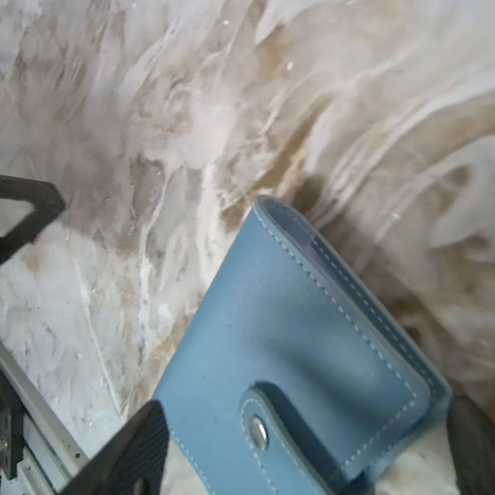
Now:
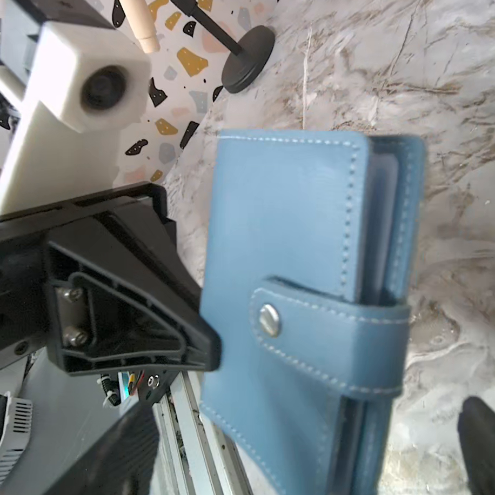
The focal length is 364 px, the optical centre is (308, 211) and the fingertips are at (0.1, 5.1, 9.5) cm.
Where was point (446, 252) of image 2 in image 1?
[128, 93]
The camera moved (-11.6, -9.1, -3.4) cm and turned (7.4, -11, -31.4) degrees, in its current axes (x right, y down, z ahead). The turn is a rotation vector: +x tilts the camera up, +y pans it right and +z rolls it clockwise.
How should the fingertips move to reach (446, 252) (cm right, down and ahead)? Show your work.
Same point in image 1: (128, 93)
Lens distortion: small
Corrected for the turn = (128, 93) rotated by (-7.4, 11, 31.4) degrees = (276, 95)
Parallax in x = 276 - 446 = -170 px
Pixels from centre = 276 - 308 = -32 px
Depth = (focal length · move right - pixels from centre · move ahead) / parallax = (364 · (-11.6) - (-32) · (-3.4)) / (-170) = (-4222.4 - 108.8) / (-170) = -4331.2 / (-170) = 25.5 cm
Right of the camera ≈ 9.6 cm
Down from the camera ≈ 2.7 cm
Offset = (right, down, depth) - fingertips = (9.6, 2.7, 25.5) - (0.1, 5.1, 9.5) = (9.5, -2.4, 16.0) cm
Would the fingertips close on that exact spot? no
